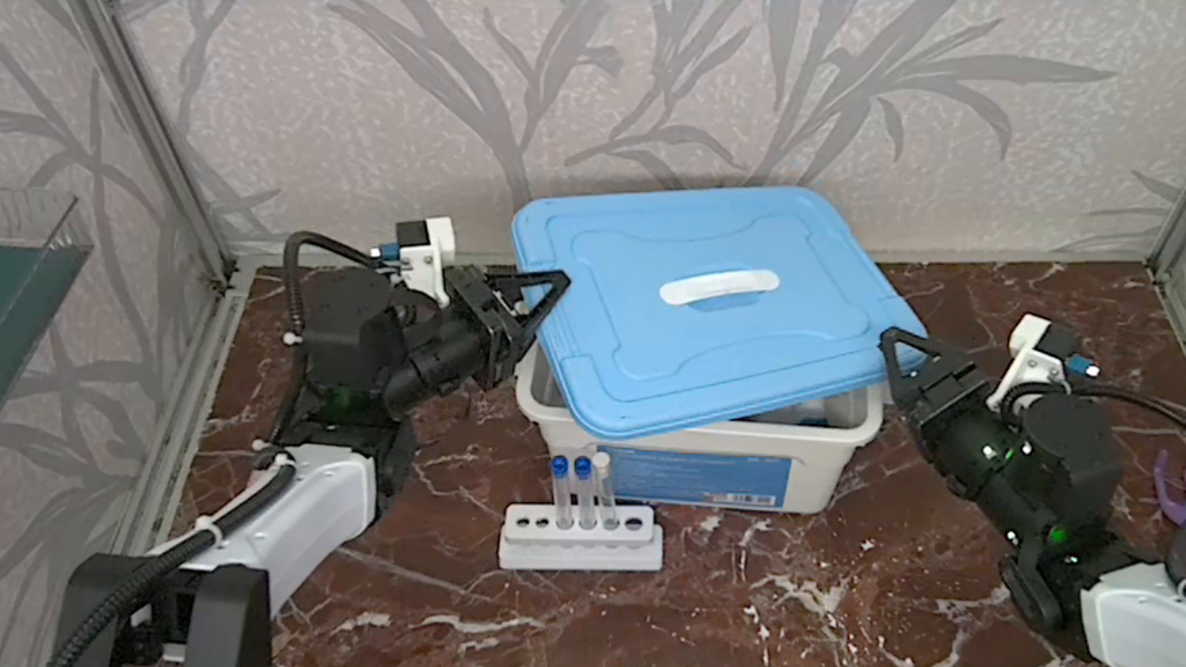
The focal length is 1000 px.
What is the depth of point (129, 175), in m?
1.101
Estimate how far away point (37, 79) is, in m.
0.938
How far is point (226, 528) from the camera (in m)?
0.547
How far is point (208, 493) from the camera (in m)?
1.041
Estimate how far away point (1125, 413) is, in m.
1.105
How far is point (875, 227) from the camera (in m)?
1.252
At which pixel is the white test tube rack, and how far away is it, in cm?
(537, 539), 96.7 cm
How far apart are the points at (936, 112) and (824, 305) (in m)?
0.369
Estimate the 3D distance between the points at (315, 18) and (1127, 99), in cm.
89.4
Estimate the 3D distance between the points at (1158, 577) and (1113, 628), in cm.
4.4
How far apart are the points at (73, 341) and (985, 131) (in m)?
1.008
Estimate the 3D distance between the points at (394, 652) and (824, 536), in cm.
43.3
